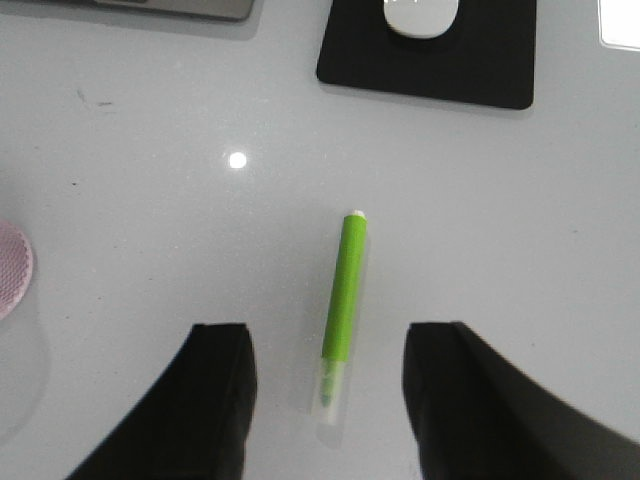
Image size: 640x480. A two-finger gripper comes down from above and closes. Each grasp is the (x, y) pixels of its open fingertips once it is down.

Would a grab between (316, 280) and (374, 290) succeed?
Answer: Yes

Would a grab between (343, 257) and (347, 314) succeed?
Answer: No

